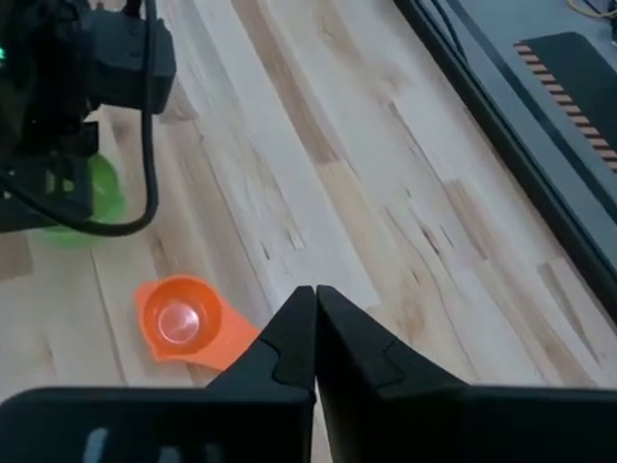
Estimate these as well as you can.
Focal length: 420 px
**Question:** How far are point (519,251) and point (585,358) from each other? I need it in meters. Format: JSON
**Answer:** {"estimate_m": 0.114}

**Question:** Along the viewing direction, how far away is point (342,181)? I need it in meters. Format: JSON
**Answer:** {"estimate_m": 0.422}

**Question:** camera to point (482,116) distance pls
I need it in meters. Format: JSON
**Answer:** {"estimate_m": 0.506}

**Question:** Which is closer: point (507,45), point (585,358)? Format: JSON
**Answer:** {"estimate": "point (585,358)"}

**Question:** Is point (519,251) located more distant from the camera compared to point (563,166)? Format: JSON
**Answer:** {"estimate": false}

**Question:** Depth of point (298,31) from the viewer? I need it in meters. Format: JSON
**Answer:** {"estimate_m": 0.504}

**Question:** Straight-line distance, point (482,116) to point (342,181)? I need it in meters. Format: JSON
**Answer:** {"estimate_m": 0.209}

